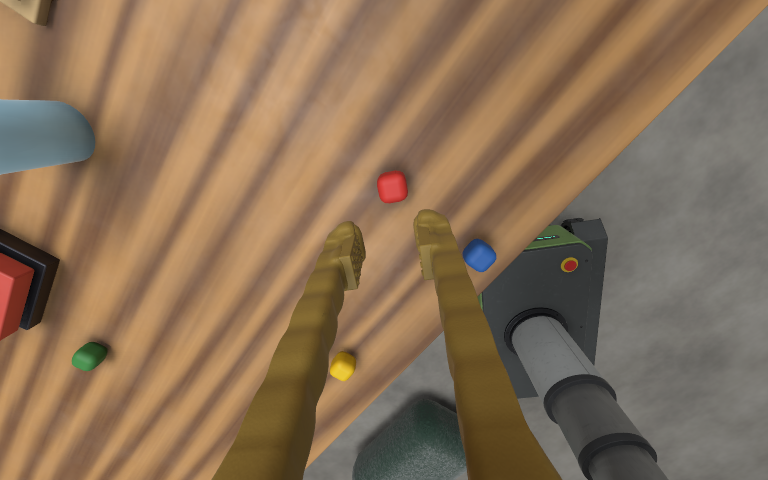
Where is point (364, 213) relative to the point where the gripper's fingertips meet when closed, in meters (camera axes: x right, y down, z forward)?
(-0.022, -0.025, 0.126)

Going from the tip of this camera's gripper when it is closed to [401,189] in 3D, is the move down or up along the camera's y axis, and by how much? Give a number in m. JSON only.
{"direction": "up", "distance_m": 0.042}

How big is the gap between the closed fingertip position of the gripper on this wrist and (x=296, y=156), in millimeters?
155

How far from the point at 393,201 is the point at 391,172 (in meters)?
0.025

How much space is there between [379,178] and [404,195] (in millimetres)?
26

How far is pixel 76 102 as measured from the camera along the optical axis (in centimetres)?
26.8

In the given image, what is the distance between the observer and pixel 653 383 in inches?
54.05

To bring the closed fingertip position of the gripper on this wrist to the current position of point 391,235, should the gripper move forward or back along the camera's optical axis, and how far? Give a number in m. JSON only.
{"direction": "forward", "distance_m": 0.135}

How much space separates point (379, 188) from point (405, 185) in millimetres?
23

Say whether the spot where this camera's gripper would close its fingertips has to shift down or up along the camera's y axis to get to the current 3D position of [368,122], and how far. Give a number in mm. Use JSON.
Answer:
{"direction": "up", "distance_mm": 101}

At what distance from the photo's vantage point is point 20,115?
8.95 inches

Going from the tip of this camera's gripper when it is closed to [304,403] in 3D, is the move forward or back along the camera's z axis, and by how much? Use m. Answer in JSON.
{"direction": "back", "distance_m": 0.099}

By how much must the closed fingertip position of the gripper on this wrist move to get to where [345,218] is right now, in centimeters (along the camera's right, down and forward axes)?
(-4.1, -2.0, 12.9)

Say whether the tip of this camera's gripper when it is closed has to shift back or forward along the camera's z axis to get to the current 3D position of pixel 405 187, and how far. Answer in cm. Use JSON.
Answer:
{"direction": "forward", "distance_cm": 9.2}

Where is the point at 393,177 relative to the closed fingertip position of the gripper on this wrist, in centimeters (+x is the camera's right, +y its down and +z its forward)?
(0.5, -5.2, 8.8)

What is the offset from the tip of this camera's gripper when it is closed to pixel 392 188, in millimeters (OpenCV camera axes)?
(4, -43, 90)

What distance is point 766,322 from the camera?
48.42 inches

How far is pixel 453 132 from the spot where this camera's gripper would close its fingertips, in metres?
0.145

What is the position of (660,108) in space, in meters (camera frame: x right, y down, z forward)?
(0.230, -0.109, 0.256)

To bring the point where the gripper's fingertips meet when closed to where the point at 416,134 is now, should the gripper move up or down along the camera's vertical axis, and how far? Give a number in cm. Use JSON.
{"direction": "up", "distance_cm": 9.1}
